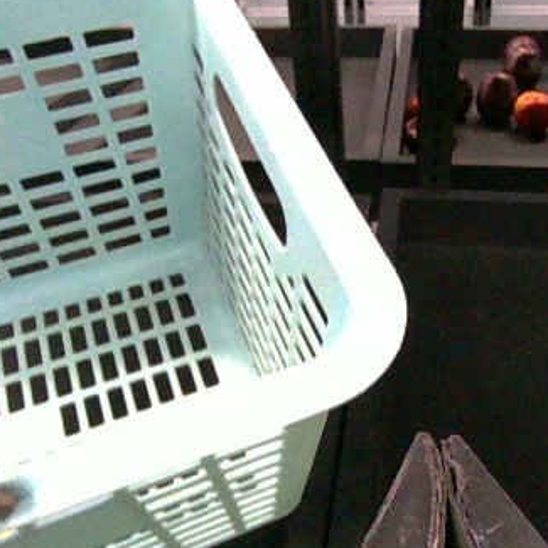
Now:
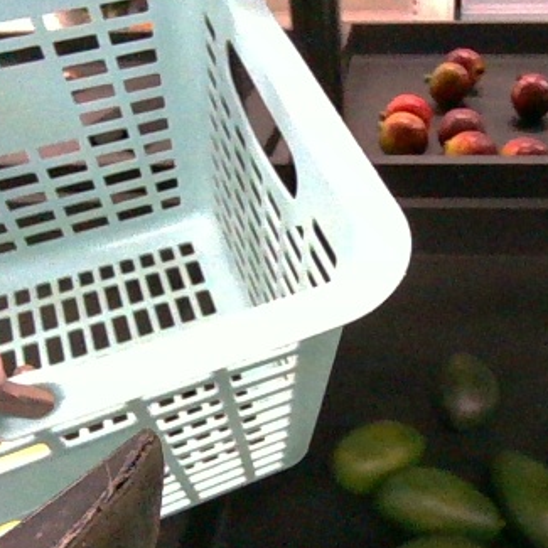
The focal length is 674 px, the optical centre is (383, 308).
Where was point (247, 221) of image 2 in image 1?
[237, 259]
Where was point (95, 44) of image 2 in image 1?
[78, 73]
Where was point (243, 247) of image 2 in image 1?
[234, 283]
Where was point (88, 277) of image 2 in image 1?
[75, 310]
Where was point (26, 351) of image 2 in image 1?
[9, 390]
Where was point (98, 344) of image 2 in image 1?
[84, 382]
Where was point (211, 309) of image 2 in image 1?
[202, 345]
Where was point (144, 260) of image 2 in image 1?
[133, 292]
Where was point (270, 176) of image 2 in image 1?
[260, 219]
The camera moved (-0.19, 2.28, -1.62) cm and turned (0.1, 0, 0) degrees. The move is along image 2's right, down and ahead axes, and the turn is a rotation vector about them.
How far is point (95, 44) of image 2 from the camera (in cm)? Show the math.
In image 1: (78, 73)
Lens distortion: small
Corrected for the turn = (78, 73) rotated by (-0.1, 0, 0) degrees = (78, 74)
Parallax in y = 74 − 44 = 30 px
Pixels from centre = 74 − 308 = -234 px
Depth = (focal length × move down − pixels from centre × move ahead) ÷ parallax = (674 × 2.28 − (-234) × (-1.62)) ÷ 30 = (1536.72 − 379.08) ÷ 30 = 1157.64 ÷ 30 = 38.6 cm
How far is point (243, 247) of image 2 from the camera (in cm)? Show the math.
In image 1: (234, 283)
Lens distortion: small
Corrected for the turn = (234, 283) rotated by (-0.1, 0, 0) degrees = (234, 284)
Parallax in y = 284 − 247 = 37 px
Pixels from centre = 284 − 308 = -24 px
Depth = (focal length × move down − pixels from centre × move ahead) ÷ parallax = (674 × 2.28 − (-24) × (-1.62)) ÷ 37 = (1536.72 − 38.88) ÷ 37 = 1497.84 ÷ 37 = 40.5 cm
